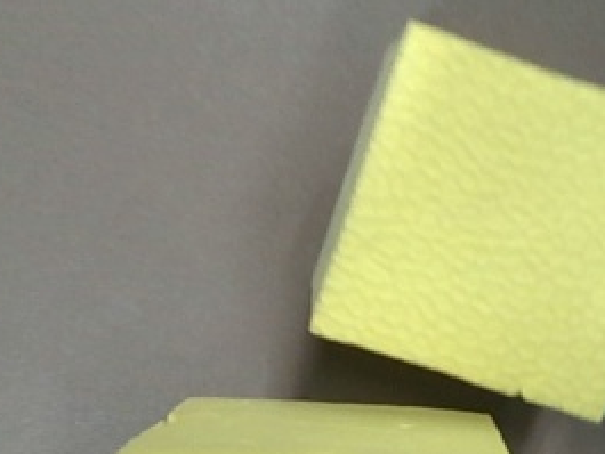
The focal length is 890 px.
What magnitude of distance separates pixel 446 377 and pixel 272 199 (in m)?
0.064

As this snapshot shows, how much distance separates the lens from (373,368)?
227mm

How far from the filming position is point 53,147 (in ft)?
0.742

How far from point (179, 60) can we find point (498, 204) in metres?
0.099

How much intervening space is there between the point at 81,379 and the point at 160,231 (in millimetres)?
44

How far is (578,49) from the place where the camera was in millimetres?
220

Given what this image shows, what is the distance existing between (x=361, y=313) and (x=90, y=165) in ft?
0.313

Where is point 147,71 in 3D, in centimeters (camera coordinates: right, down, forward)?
(-3.8, -3.8, 22.4)

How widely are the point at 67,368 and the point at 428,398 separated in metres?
0.094

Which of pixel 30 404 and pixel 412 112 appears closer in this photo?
pixel 412 112

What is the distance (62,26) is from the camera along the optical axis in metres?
0.224

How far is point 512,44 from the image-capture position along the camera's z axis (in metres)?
0.220

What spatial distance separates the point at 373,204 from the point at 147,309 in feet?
0.295

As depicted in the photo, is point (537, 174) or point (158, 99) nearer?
point (537, 174)

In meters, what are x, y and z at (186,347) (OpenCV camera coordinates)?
(-0.030, 0.031, 0.230)

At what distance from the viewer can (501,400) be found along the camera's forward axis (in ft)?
0.738

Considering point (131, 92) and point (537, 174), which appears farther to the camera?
point (131, 92)

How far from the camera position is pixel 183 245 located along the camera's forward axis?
0.746 feet

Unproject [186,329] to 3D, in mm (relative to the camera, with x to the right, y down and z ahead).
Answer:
(-30, 27, 229)

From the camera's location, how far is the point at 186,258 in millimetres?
228

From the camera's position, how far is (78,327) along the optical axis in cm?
23.0
